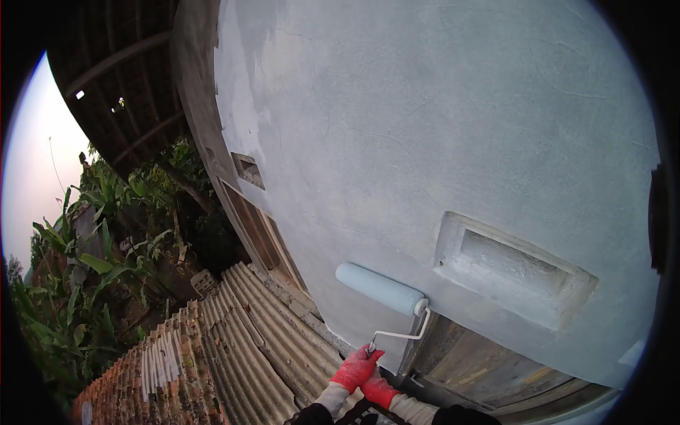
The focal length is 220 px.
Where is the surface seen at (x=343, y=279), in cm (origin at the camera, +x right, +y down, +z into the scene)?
(2.3, 15.0, 53.2)

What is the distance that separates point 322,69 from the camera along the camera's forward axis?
275mm

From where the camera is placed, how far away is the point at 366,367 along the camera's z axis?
41.9 centimetres

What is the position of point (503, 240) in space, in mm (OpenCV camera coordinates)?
(241, 30, 241)

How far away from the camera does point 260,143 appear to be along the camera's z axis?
56.3 cm

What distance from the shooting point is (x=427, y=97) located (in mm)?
199

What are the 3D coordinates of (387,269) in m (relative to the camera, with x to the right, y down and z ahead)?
(0.112, 0.106, 0.446)

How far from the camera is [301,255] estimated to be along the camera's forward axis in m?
0.827

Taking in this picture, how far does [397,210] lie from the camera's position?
1.100 feet

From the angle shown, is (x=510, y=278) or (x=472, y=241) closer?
(x=510, y=278)

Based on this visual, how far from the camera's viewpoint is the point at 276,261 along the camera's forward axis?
79.17 inches

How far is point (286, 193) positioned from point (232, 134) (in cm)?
37.0

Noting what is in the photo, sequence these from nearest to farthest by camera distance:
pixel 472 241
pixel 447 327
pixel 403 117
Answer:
1. pixel 403 117
2. pixel 472 241
3. pixel 447 327

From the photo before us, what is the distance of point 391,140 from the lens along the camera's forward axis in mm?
272

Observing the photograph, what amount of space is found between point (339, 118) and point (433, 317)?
493 mm

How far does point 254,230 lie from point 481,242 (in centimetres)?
171.4

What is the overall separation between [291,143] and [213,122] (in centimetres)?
67.3

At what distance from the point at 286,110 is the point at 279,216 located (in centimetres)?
42.6

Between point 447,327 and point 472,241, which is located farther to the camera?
point 447,327

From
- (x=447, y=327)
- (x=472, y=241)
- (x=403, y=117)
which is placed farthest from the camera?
(x=447, y=327)

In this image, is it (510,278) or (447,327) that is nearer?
(510,278)

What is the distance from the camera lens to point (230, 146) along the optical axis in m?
0.798

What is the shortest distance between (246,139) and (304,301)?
4.752 feet
